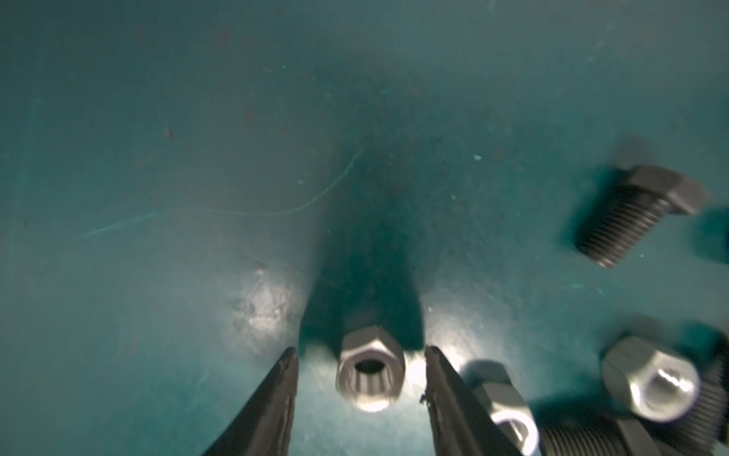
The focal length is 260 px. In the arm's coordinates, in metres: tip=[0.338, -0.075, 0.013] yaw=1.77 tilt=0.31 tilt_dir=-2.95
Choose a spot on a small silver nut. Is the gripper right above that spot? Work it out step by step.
Small silver nut: pixel (370, 371)
Going straight down, the gripper lands at: (359, 368)
Gap right in the picture ≈ 0.004 m
Gap up in the picture ≈ -0.005 m
Picture right, in the arm's axes = (cos(yaw), sin(yaw)) = (cos(1.77), sin(1.77)) = (-0.198, 0.980)
Picture up, in the arm's axes = (-sin(yaw), cos(yaw)) = (-0.980, -0.198)
Move = gap right × picture right + gap up × picture up = 0.004 × (-0.198, 0.980) + (-0.005) × (-0.980, -0.198) = (0.004, 0.005) m
New position = tip + move = (0.338, -0.075) + (0.004, 0.005) = (0.342, -0.070) m
Distance to move = √(0.004² + 0.005²) = 0.006 m
Lined up (within 0.02 m)? 0.006 < 0.02, so yes
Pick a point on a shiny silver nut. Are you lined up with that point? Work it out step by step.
Shiny silver nut: pixel (499, 398)
Going straight down, the gripper lands at: (359, 368)
Gap right in the picture ≈ 0.053 m
Gap up in the picture ≈ -0.014 m
Picture right, in the arm's axes = (cos(yaw), sin(yaw)) = (cos(1.77), sin(1.77)) = (-0.198, 0.980)
Picture up, in the arm's axes = (-sin(yaw), cos(yaw)) = (-0.980, -0.198)
Move = gap right × picture right + gap up × picture up = 0.053 × (-0.198, 0.980) + (-0.014) × (-0.980, -0.198) = (0.003, 0.055) m
New position = tip + move = (0.338, -0.075) + (0.003, 0.055) = (0.341, -0.020) m
Distance to move = √(0.003² + 0.055²) = 0.055 m
Lined up (within 0.02 m)? 0.055 ≥ 0.02, so no
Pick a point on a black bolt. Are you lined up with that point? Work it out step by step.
Black bolt: pixel (657, 192)
Going straight down, the gripper lands at: (359, 368)
Gap right in the picture ≈ 0.092 m
Gap up in the picture ≈ 0.060 m
Picture right, in the arm's axes = (cos(yaw), sin(yaw)) = (cos(1.77), sin(1.77)) = (-0.198, 0.980)
Picture up, in the arm's axes = (-sin(yaw), cos(yaw)) = (-0.980, -0.198)
Move = gap right × picture right + gap up × picture up = 0.092 × (-0.198, 0.980) + 0.060 × (-0.980, -0.198) = (-0.077, 0.078) m
New position = tip + move = (0.338, -0.075) + (-0.077, 0.078) = (0.261, 0.003) m
Distance to move = √((-0.077)² + 0.078²) = 0.110 m
Lined up (within 0.02 m)? 0.110 ≥ 0.02, so no
